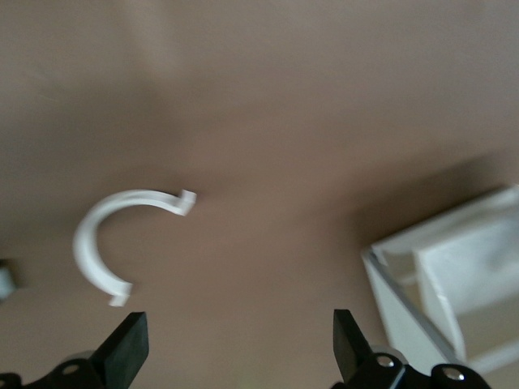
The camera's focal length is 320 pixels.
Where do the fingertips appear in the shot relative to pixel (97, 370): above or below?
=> Above.
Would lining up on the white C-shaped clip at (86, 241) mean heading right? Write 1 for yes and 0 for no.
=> 0
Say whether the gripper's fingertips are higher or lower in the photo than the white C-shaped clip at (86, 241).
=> Lower.
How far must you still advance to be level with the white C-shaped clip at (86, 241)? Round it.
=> 9 in.
